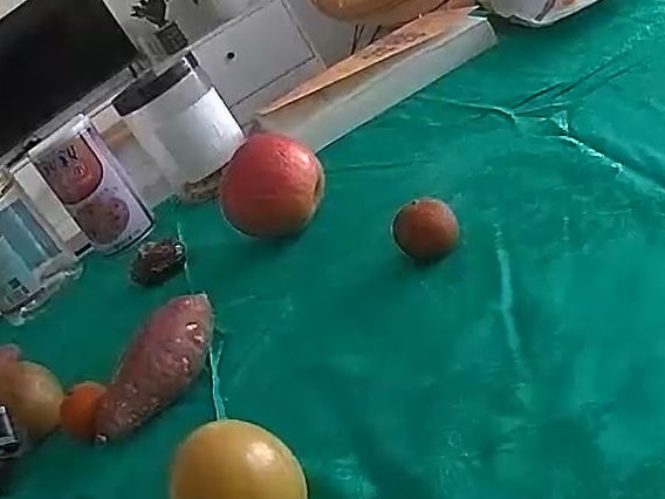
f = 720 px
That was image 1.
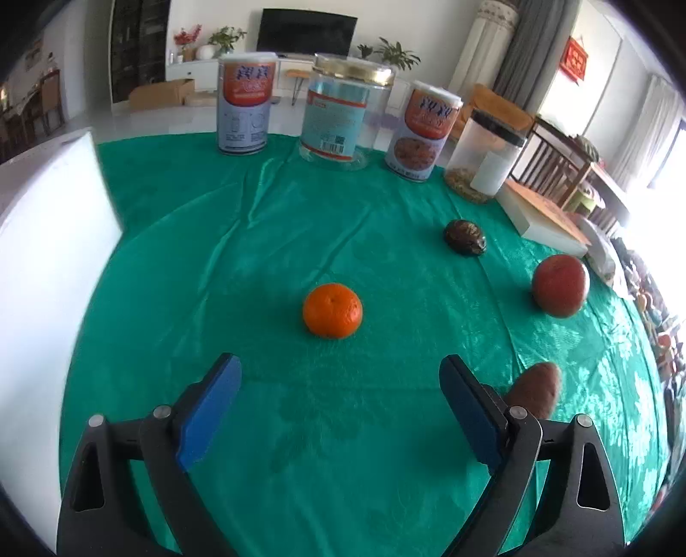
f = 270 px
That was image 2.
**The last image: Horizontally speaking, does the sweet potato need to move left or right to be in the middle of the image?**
Left.

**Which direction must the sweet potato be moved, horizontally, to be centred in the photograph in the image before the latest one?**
Right.

